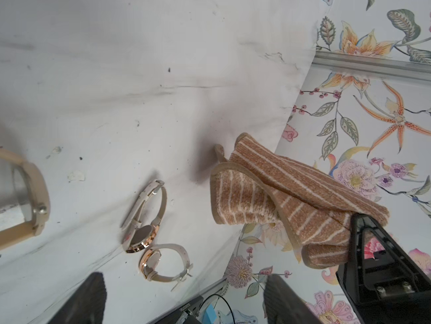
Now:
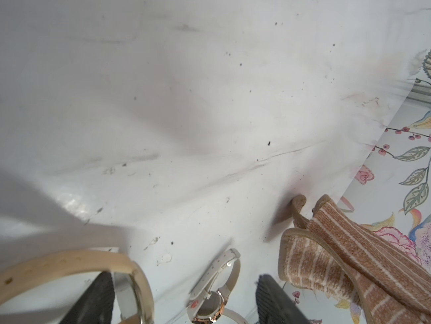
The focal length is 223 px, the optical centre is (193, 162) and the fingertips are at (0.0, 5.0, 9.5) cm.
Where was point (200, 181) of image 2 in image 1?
[96, 89]
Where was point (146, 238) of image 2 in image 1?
[45, 144]
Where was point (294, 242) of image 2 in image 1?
[221, 180]
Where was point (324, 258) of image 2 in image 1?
[248, 186]
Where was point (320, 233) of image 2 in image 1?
[240, 162]
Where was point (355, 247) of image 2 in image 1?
[271, 167]
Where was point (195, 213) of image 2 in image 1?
[100, 126]
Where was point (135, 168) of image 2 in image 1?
[9, 55]
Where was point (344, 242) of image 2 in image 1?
[261, 165]
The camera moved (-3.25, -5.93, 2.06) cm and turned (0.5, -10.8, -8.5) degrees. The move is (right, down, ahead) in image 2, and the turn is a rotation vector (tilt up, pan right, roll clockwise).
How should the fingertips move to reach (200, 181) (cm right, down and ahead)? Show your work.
Same point in image 1: (96, 89)
Lens distortion: small
Without the rotation = (96, 89) rotated by (-0.5, 10.8, 8.5) degrees = (154, 85)
Shift in y = 85 - 181 = -96 px
Pixels from centre = 85 - 162 = -77 px
Depth = (focal length * move down - pixels from centre * move ahead) / shift = (223 * (-5.93) - (-77) * 2.06) / (-96) = (-1322.39 - (-158.62)) / (-96) = -1163.77 / (-96) = 12.1 cm
Right of the camera = (x - centre x) * depth / focal length = (200 - 193) * 12.1 / 223 = 0.4 cm
Down from the camera = (y - centre y) * depth / focal length = (181 - 162) * 12.1 / 223 = 1.0 cm
From the fingertips = (right, down, depth) - fingertips = (0.4, 1.0, 12.1) - (0.0, 5.0, 9.5) = (0.4, -4.0, 2.6) cm
If I closed now, would that point be between the fingertips? no
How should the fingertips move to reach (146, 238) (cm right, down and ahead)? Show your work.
Same point in image 1: (45, 144)
Lens distortion: small
Without the rotation = (45, 144) rotated by (-0.5, 10.8, 8.5) degrees = (103, 131)
Shift in y = 131 - 238 = -107 px
Pixels from centre = 131 - 162 = -31 px
Depth = (focal length * move down - pixels from centre * move ahead) / shift = (223 * (-5.93) - (-31) * 2.06) / (-107) = (-1322.39 - (-63.86)) / (-107) = -1258.53 / (-107) = 11.8 cm
Right of the camera ~ -2.5 cm
Down from the camera ~ 3.7 cm
From the fingertips = (right, down, depth) - fingertips = (-2.5, 3.7, 11.8) - (0.0, 5.0, 9.5) = (-2.5, -1.3, 2.3) cm
If I closed now, would that point be between the fingertips? no
